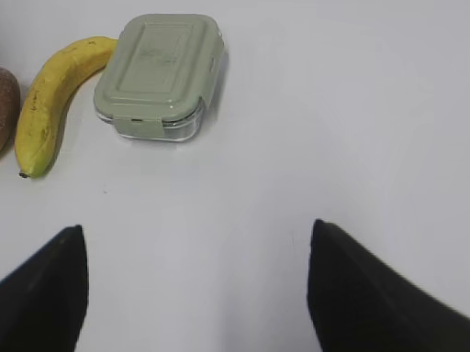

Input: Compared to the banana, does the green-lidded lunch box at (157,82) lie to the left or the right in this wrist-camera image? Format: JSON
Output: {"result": "right"}
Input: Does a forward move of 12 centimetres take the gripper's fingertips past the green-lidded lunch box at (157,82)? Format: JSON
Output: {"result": false}
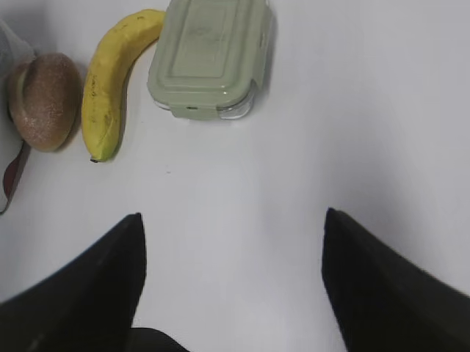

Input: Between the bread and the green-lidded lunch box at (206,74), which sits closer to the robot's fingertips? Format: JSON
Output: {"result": "green-lidded lunch box"}
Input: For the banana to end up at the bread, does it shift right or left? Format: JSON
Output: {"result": "left"}
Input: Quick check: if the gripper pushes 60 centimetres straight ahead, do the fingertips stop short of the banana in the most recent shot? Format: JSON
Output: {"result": false}
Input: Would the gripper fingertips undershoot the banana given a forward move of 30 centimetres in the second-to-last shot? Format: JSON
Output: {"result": true}
